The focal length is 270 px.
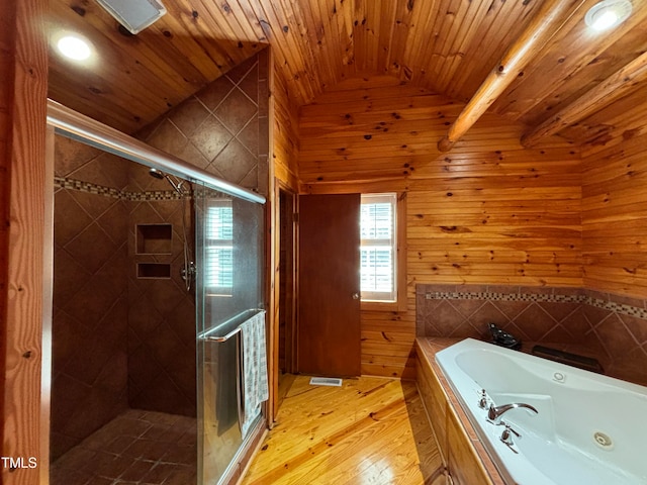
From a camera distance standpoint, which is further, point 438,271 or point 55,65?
point 438,271

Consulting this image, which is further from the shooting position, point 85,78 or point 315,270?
point 315,270

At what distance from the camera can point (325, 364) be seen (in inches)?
111

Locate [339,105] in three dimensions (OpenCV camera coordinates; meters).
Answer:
(0.17, -1.47, 2.88)

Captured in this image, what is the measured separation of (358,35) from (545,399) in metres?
3.10

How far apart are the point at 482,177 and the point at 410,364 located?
6.56 ft

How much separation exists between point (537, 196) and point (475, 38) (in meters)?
1.54

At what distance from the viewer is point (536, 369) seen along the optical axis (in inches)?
76.3

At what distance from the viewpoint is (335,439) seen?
192 centimetres

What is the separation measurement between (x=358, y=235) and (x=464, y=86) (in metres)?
1.67

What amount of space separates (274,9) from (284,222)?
5.76ft

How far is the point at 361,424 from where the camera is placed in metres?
2.07

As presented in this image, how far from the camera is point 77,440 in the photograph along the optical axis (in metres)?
1.84

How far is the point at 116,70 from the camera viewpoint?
172cm

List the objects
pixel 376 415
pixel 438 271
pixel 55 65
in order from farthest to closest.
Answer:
pixel 438 271 → pixel 376 415 → pixel 55 65

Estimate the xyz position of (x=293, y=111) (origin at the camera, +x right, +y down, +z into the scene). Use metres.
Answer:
(-0.30, -1.33, 2.74)

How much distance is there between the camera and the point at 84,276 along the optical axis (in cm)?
194

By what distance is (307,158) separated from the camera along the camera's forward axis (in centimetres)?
292

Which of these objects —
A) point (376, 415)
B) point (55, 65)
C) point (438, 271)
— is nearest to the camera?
point (55, 65)

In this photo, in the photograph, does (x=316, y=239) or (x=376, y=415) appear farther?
(x=316, y=239)

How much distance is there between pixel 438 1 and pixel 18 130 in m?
2.20

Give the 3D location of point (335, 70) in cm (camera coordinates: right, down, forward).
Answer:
(11, -169, 263)

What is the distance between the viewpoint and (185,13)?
1519 mm
